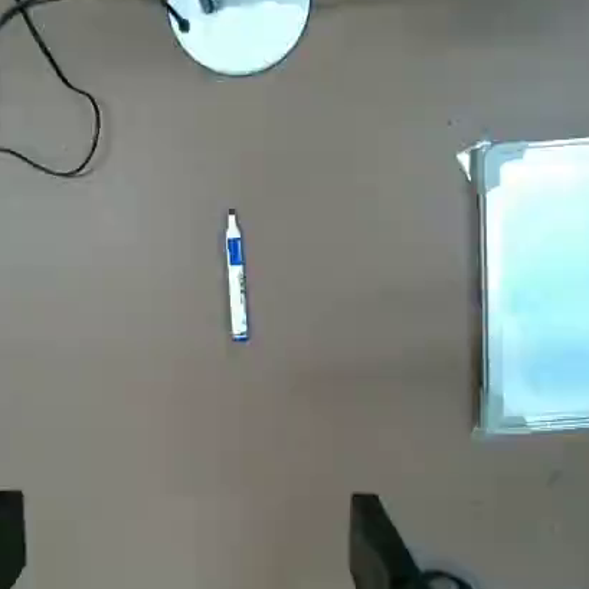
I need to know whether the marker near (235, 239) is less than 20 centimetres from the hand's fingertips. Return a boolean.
false

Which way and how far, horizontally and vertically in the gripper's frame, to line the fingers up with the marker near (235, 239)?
right 1.7 centimetres and up 8.0 centimetres

